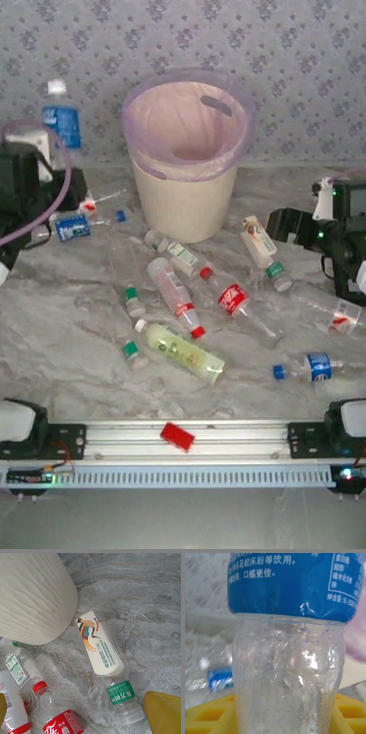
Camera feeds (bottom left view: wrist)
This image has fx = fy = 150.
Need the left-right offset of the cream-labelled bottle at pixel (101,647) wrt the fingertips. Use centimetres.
right 4.6 centimetres
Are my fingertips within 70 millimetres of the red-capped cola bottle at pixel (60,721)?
no
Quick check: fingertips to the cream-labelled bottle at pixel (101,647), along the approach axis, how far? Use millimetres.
about 151 millimetres
